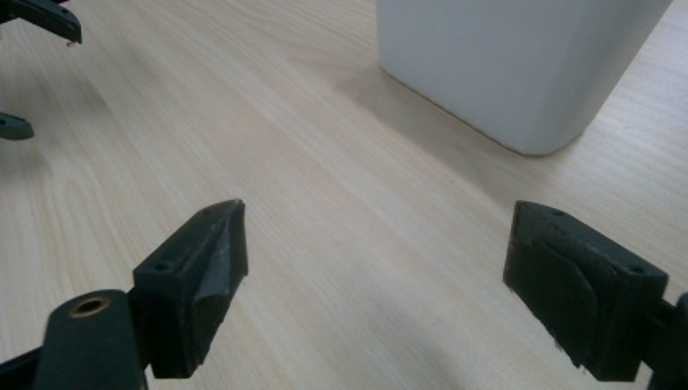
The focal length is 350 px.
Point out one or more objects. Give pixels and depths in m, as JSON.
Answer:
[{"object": "bin", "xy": [510, 67], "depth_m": 0.172}]

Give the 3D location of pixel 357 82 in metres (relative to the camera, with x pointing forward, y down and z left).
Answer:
(0.258, -0.082, -0.011)

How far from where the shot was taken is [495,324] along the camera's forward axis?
0.15 m

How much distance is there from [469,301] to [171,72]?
275 millimetres

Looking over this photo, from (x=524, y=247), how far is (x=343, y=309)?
0.305ft

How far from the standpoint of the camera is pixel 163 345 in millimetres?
67

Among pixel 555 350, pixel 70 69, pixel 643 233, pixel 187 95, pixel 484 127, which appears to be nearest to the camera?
pixel 555 350

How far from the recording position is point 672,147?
0.20 m

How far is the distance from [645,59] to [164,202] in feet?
1.11

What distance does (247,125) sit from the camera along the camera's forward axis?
238 millimetres

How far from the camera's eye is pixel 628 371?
0.07 metres

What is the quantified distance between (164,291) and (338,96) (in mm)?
207

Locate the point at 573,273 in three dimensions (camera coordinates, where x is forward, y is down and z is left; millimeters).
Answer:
(74, 17, -49)

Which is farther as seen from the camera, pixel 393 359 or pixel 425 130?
pixel 425 130

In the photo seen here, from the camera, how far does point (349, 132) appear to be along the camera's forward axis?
0.747 feet

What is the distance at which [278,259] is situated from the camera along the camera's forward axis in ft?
0.58

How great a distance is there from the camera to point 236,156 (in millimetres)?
222

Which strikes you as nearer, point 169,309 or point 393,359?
point 169,309
